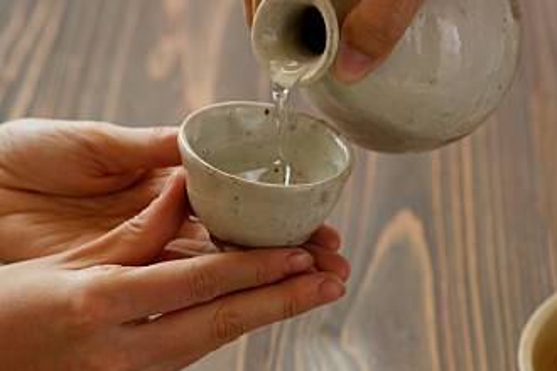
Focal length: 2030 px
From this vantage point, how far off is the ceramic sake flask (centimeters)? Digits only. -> 85.5
